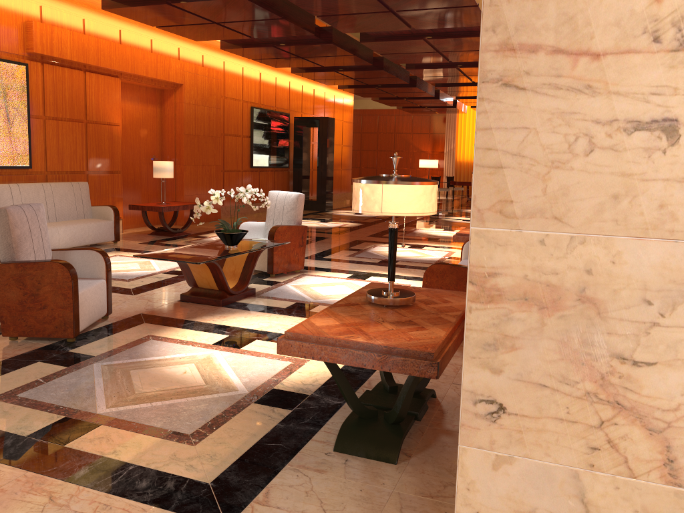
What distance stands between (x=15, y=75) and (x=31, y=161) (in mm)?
1178

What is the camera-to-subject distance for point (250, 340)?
4461mm

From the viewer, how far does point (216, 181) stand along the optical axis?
12.6 metres

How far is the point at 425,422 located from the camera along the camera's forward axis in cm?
313

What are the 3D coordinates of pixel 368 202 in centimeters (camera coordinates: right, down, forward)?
(13, -15, 298)

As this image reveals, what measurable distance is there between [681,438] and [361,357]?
1286 mm

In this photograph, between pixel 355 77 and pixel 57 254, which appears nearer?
pixel 57 254

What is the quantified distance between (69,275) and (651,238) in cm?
387

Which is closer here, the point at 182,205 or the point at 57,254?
the point at 57,254

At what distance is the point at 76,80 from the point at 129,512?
831cm

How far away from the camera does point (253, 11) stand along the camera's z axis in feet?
25.6

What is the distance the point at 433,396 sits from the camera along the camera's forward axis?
11.3 ft

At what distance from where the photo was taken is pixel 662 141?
136 cm

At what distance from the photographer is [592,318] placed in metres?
1.46

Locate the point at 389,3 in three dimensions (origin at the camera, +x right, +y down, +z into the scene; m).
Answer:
(0.57, -2.79, 7.19)

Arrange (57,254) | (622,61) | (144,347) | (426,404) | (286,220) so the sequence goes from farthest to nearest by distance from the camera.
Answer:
(286,220) > (57,254) > (144,347) > (426,404) > (622,61)

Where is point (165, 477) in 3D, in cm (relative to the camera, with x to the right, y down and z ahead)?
(-75, 104, 253)

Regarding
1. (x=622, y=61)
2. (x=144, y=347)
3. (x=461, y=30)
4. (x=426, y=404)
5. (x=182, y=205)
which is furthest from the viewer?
(x=182, y=205)

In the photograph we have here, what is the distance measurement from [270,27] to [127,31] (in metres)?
2.96

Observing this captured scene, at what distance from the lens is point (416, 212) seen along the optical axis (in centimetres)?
295

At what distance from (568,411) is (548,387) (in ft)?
0.25

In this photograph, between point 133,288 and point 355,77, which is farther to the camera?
point 355,77

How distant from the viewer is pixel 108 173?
32.5 feet
